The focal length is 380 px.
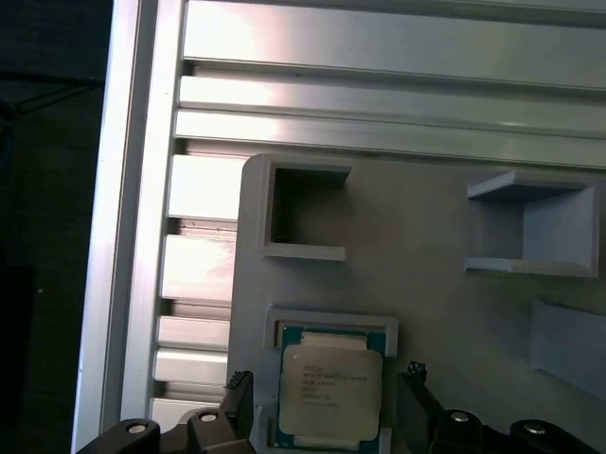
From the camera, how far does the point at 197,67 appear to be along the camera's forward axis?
0.625 feet

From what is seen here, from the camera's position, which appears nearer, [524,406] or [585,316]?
[585,316]

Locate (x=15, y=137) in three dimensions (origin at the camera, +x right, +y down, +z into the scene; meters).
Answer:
(-0.787, -0.260, 1.019)

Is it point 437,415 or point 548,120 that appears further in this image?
point 548,120

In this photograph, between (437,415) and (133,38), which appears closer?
(437,415)

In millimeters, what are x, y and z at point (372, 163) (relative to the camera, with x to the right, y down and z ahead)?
(34, -33, 179)

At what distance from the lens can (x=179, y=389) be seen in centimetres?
18.3

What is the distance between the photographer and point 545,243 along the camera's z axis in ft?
0.522

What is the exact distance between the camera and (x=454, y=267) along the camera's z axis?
6.93 inches

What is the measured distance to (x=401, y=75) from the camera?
186 millimetres

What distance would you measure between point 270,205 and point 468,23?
0.468 feet

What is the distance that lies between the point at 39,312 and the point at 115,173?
1.044m

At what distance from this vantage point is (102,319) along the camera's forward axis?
0.596 feet

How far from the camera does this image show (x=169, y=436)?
10.5 centimetres

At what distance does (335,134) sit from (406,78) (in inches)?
1.81

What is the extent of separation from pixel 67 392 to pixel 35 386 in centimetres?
9.0

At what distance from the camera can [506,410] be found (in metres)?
0.174

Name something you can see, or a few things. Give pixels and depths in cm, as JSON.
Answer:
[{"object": "cpu", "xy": [330, 388], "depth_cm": 15.8}]
